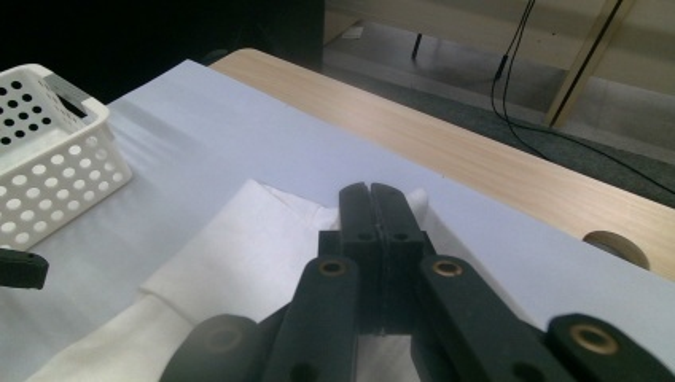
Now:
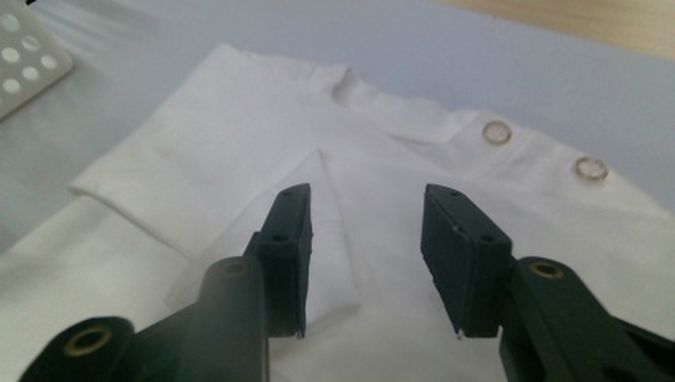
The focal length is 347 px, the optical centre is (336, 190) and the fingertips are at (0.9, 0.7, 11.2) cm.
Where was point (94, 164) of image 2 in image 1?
[157, 272]
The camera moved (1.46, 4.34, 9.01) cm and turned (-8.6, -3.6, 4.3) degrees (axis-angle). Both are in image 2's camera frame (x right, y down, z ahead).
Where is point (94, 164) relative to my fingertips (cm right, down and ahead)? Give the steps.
In image 1: (157, 272)
Lens distortion: small
Corrected for the turn = (157, 272) rotated by (8.6, 3.6, -4.3) degrees = (192, 229)
Disparity in x = 192 − 94 = 98 px
Pixels from centre = 192 − 336 = -144 px
Depth = (focal length × move right − pixels from centre × move ahead) ÷ disparity = (347 × 1.46 − (-144) × 9.01) ÷ 98 = (506.62 − (-1297.44)) ÷ 98 = 1804.06 ÷ 98 = 18.4 cm
Right of the camera = (x − centre x) × depth ÷ focal length = (94 − 336) × 18.4 ÷ 347 = -12.8 cm
Down from the camera = (y − centre y) × depth ÷ focal length = (164 − 190) × 18.4 ÷ 347 = -1.4 cm
Offset = (right, down, depth) − fingertips = (-12.8, -1.4, 18.4) − (0.9, 0.7, 11.2) = (-13.7, -2.1, 7.2) cm
Is that point where the fingertips would close? no
